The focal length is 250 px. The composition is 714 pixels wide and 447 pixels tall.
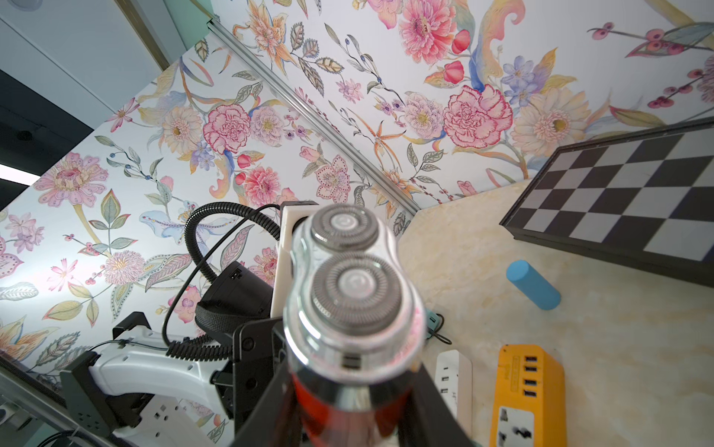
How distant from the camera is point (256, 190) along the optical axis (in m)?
0.799

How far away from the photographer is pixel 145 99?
74.2cm

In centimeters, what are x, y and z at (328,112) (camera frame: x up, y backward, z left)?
(32.2, -84.5, 6.6)

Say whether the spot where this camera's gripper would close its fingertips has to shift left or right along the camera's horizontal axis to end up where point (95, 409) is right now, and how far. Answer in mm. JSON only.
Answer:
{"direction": "left", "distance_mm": 290}

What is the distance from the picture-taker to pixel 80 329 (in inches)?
24.67

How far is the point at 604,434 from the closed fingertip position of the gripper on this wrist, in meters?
0.268

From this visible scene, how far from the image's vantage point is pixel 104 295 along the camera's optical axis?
649 millimetres

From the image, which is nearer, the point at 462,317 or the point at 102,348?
the point at 102,348

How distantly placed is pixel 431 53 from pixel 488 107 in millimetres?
146

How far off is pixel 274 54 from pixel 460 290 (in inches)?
32.18

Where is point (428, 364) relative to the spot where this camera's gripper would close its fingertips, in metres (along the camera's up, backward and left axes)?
(-0.180, -0.315, -0.131)

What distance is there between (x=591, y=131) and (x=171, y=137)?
0.987 metres

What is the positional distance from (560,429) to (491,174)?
49.0 centimetres

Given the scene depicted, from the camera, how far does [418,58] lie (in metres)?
0.501

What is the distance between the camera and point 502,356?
0.285 meters

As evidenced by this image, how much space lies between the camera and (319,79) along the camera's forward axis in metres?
0.756

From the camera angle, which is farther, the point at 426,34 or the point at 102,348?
the point at 426,34

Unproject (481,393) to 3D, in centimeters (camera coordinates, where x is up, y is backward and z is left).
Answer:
(-20.8, -31.1, -16.7)

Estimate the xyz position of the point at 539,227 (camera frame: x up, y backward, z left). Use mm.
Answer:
(-17, -352, -269)

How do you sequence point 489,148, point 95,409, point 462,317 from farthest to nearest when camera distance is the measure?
point 489,148, point 462,317, point 95,409

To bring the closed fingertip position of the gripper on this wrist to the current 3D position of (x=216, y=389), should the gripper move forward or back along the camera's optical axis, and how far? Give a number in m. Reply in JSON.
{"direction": "forward", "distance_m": 0.163}

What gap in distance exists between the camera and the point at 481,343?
0.356 m

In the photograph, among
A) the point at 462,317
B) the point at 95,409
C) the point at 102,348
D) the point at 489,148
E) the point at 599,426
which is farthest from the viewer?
the point at 489,148

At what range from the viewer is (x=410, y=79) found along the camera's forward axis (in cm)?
55.0

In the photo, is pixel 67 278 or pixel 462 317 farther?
pixel 67 278

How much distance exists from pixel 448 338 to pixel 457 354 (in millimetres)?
70

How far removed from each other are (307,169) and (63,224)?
2.163 ft
